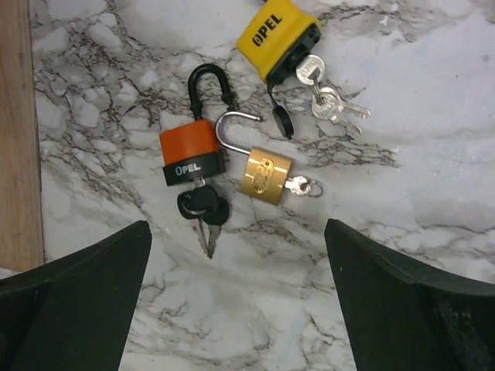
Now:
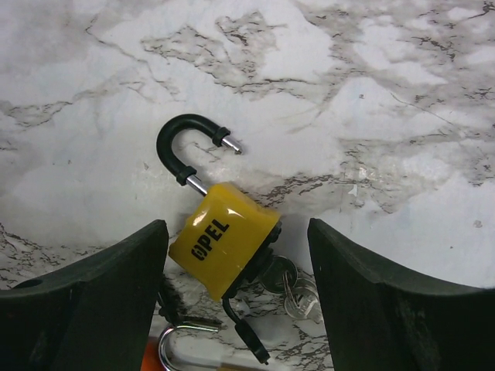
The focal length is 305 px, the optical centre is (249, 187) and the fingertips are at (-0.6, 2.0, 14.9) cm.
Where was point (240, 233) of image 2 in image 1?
[289, 25]
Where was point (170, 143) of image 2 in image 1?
out of view
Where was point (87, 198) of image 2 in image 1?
[184, 12]
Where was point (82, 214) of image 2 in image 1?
[179, 25]
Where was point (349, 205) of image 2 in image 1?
[378, 33]
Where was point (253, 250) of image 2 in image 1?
[295, 37]
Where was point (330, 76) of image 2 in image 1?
out of view
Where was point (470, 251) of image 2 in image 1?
[472, 81]
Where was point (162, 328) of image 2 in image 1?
[220, 114]
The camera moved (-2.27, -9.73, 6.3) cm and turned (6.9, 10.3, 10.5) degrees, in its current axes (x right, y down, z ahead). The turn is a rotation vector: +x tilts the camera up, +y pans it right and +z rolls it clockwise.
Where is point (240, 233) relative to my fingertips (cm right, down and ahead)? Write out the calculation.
Match in image 1: (289, 25)
Lens distortion: small
Without the rotation = (289, 25) rotated by (-6.9, -10.3, -10.5) degrees = (208, 70)
Shift in y = 70 - 233 = -163 px
Pixels from centre = 70 - 187 = -117 px
Depth = (focal length * move down - pixels from centre * move ahead) / shift = (305 * (-9.73) - (-117) * 6.3) / (-163) = (-2967.65 - (-737.1)) / (-163) = -2230.55 / (-163) = 13.7 cm
Right of the camera = (x - centre x) * depth / focal length = (240 - 249) * 13.7 / 305 = -0.4 cm
Down from the camera = (y - centre y) * depth / focal length = (233 - 187) * 13.7 / 305 = 2.1 cm
Offset = (right, down, depth) - fingertips = (-0.4, 2.1, 13.7) - (-0.6, 2.0, 14.9) = (0.2, 0.1, -1.2) cm
If I closed now, would that point be between the fingertips? yes
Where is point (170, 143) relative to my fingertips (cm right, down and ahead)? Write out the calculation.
Match in image 1: out of view, so can't triangulate
Depth: about 15.7 cm
Right of the camera = (x - centre x) * depth / focal length = (170 - 249) * 15.7 / 305 = -4.1 cm
Down from the camera = (y - centre y) * depth / focal length = (143 - 187) * 15.7 / 305 = -2.3 cm
Offset = (right, down, depth) - fingertips = (-4.1, -2.3, 15.7) - (-0.6, 2.0, 14.9) = (-3.5, -4.3, 0.8) cm
If I closed now, would that point be between the fingertips? no
